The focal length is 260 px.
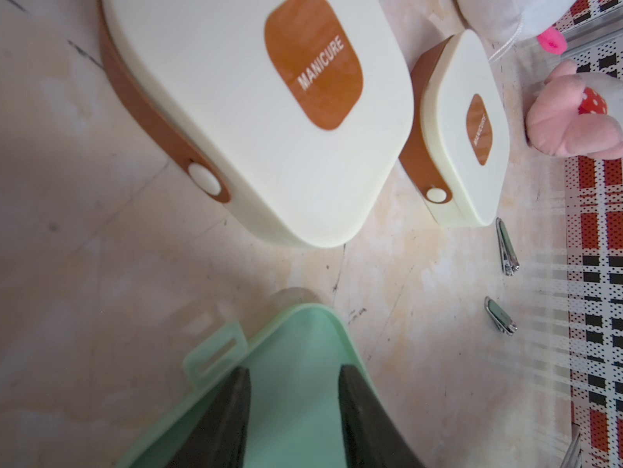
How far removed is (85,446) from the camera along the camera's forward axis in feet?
0.22

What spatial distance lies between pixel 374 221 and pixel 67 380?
14.2cm

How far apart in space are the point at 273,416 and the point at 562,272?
1.988 feet

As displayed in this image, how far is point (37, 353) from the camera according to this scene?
62 millimetres

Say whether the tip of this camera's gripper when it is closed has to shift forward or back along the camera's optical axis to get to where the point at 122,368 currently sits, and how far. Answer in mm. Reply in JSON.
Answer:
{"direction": "back", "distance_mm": 22}

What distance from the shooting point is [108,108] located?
7.2 cm

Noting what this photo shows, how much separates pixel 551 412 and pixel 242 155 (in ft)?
1.90

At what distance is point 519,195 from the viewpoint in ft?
1.12

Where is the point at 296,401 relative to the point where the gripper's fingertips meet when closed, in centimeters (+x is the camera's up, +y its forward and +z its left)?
(-1.5, 1.4, -0.1)

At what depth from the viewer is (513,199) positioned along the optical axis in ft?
1.07

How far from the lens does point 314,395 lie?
0.12 metres

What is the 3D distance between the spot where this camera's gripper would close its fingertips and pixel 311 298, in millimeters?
35

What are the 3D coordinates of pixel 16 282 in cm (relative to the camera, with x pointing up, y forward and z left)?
(-1.1, 6.0, 7.3)

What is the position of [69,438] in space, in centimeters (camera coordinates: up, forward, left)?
(-5.1, 6.6, 6.5)

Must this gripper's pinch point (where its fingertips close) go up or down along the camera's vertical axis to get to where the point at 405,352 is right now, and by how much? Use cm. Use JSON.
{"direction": "down", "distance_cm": 2.0}

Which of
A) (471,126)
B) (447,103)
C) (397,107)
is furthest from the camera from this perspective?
(471,126)

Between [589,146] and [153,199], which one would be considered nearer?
[153,199]

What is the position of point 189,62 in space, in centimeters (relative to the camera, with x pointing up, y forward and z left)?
(4.0, 6.3, 3.0)

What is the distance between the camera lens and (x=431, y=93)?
153 millimetres

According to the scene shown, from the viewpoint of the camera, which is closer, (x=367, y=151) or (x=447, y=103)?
(x=367, y=151)

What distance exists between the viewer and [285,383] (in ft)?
0.35

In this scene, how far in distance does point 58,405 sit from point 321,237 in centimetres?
8.5

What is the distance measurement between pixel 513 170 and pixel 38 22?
0.41 metres

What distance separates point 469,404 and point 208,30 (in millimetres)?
294

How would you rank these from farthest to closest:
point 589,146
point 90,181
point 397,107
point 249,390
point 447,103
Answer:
point 589,146 → point 447,103 → point 397,107 → point 249,390 → point 90,181

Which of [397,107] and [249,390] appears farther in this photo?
[397,107]

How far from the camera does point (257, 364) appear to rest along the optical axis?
0.10 m
